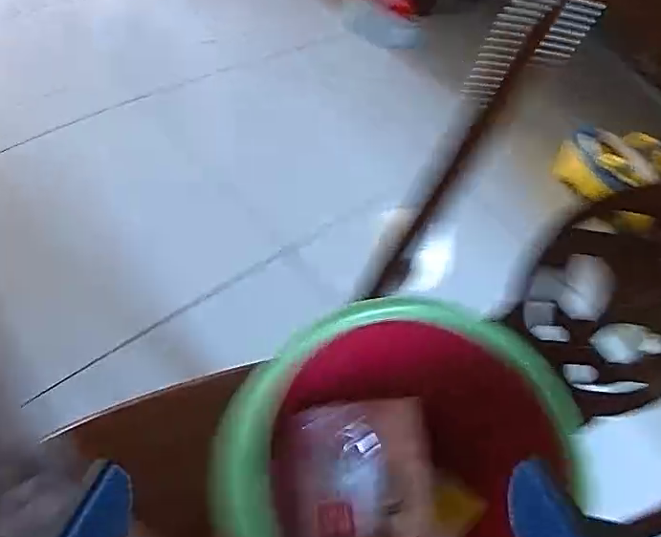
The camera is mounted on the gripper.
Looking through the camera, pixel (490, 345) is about 39.6 cm away.
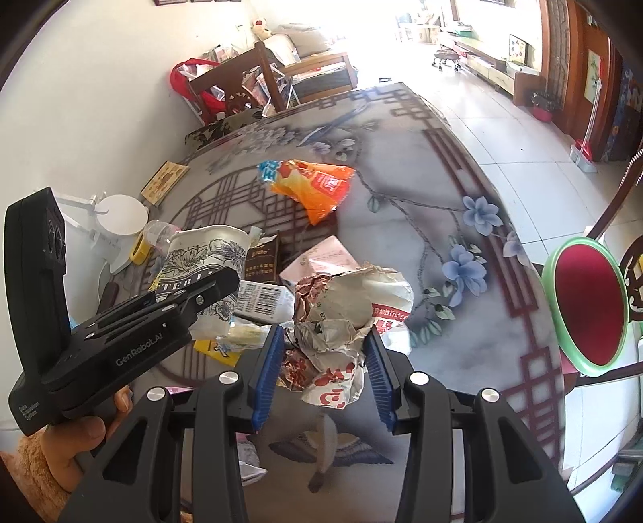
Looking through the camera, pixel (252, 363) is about 9.0 cm away.
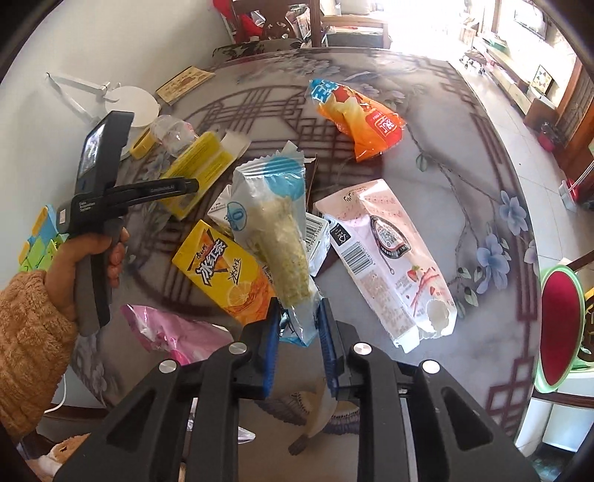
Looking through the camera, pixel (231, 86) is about 40.2 cm away.
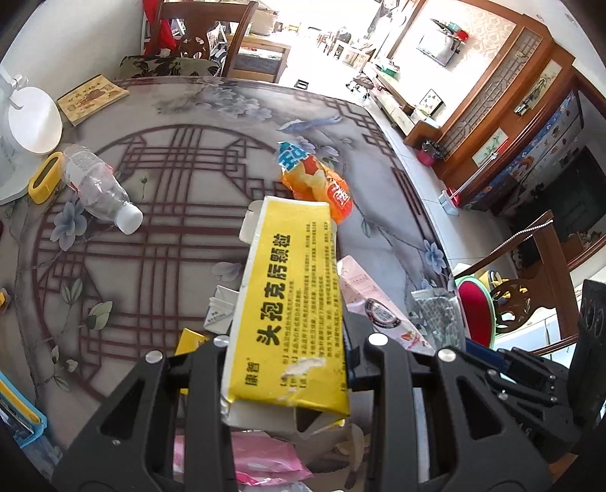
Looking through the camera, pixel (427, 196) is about 194.3 cm away.
